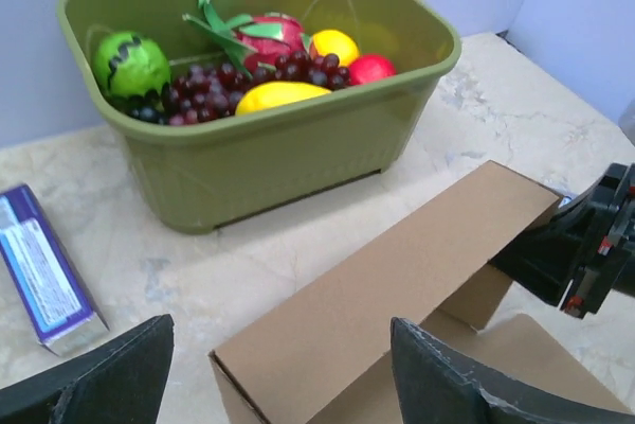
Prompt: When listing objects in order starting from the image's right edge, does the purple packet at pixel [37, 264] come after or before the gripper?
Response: after

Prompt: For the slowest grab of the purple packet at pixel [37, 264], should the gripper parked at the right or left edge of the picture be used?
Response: right

